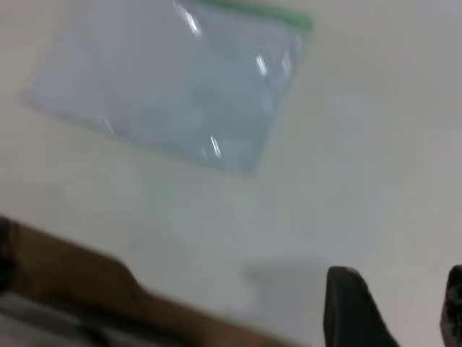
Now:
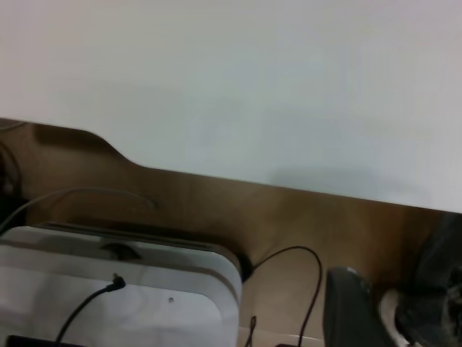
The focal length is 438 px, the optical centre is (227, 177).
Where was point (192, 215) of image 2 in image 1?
[166, 320]
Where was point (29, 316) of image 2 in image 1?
out of view
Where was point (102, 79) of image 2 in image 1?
[138, 227]
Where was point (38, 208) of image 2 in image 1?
[29, 283]
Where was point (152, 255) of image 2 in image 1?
out of view
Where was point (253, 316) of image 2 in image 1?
out of view
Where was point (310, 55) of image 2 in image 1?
[288, 245]
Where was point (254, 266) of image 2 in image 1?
out of view
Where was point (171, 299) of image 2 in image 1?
out of view
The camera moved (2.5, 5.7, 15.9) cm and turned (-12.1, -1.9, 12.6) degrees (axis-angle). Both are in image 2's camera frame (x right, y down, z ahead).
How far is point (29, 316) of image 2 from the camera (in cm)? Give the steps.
Match in image 1: out of view, so can't triangulate
Estimated depth ~ 80.4 cm
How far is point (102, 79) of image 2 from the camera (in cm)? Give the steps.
Match in image 1: (138, 227)
Lens distortion: small
Without the rotation = (138, 227) rotated by (12.1, 1.9, -12.6) degrees = (156, 151)
Parallax in y = 151 - 79 = 72 px
Pixels from centre = 151 - 177 = -26 px
Depth = (focal length * move down - pixels from centre * move ahead) / parallax = (438 * 5.7 - (-26) * 15.9) / 72 = (2496.6 - (-413.4)) / 72 = 2910 / 72 = 40.4 cm
